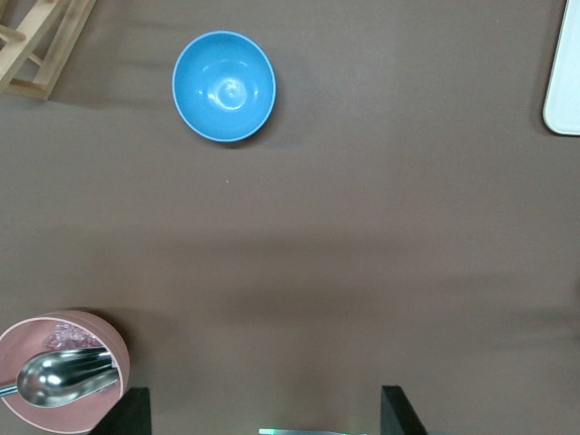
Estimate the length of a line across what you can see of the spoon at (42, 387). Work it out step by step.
Real size: about 8.1 cm
Opposite edges: (39, 356), (44, 407)
Size in pixels = sqrt((44 - 39)^2 + (407 - 356)^2) = 51 px
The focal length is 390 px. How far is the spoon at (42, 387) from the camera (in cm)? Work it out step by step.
Distance from the camera = focal length * real size / size in pixels = 390 * 8.1 / 51 = 61.9 cm
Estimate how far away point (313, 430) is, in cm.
68.9
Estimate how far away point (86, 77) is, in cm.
54.9
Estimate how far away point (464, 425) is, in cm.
67.5
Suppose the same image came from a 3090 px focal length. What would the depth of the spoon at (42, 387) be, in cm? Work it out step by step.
Distance from the camera = focal length * real size / size in pixels = 3090 * 8.1 / 51 = 490.8 cm
